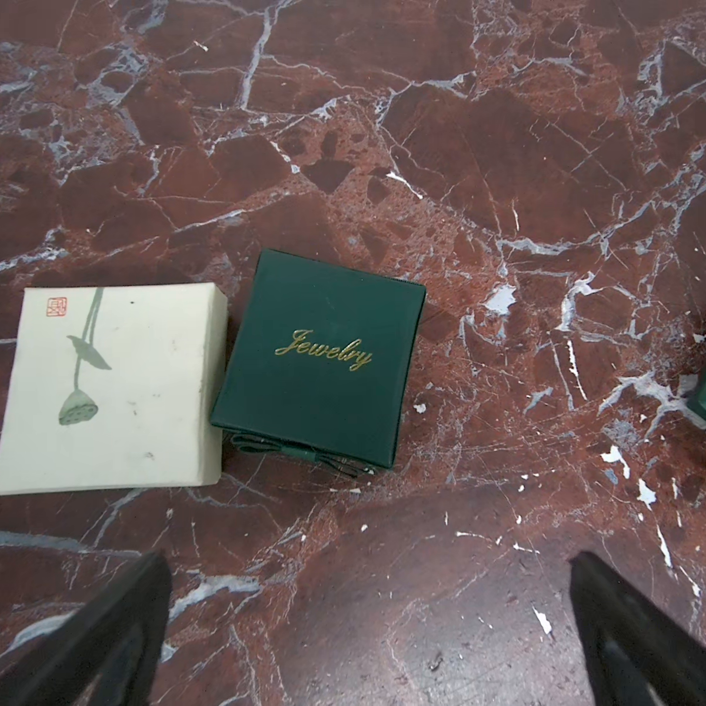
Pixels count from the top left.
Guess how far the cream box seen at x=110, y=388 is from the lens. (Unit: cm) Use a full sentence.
The range from the camera to the cream box seen at x=110, y=388 is 17.7 cm.

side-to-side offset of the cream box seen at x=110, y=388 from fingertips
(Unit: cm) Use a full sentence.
The lateral move that lines the hand up with the cream box seen at x=110, y=388 is 11.7 cm left.

